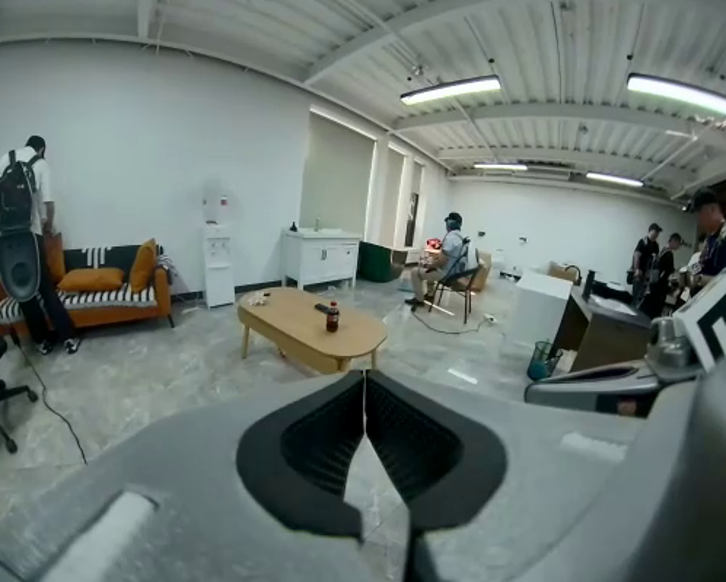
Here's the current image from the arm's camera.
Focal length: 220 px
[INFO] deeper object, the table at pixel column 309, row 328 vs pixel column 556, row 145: pixel column 556, row 145
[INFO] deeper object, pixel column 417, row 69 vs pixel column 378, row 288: pixel column 378, row 288
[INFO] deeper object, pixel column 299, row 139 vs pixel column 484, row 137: pixel column 484, row 137
